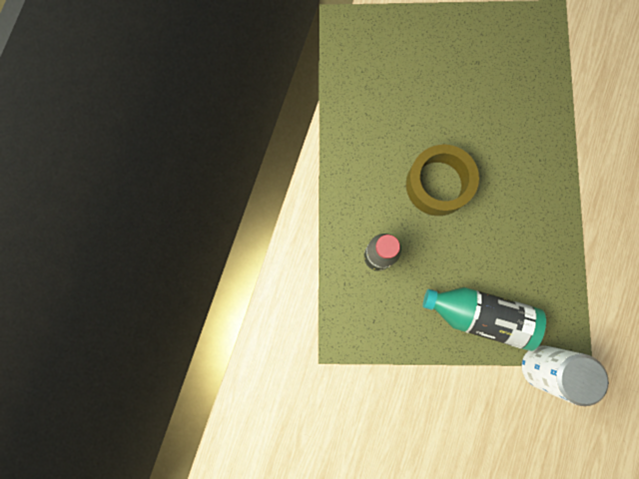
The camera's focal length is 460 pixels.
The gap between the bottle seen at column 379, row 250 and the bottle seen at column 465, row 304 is 66 mm.
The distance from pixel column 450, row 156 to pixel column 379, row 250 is 226 mm.
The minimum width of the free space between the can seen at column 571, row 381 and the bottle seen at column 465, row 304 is 8 mm.
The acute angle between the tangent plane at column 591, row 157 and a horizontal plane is 0 deg.
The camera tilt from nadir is 8 deg.
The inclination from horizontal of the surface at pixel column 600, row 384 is 0 deg.
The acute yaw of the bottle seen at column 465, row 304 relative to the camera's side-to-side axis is 16 deg.
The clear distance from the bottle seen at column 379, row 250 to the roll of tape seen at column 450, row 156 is 79 mm.
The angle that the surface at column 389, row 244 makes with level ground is 0 deg.
